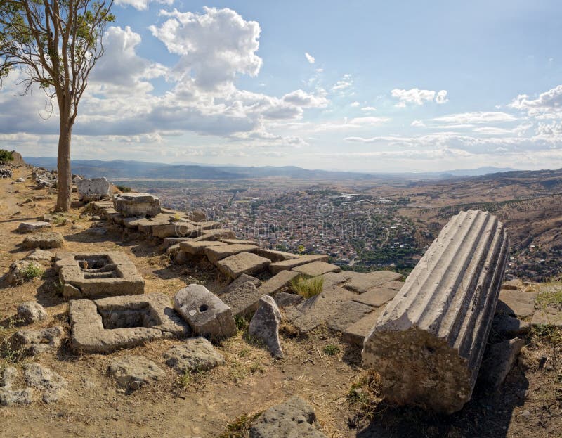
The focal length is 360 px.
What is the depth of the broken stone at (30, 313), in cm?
439.6
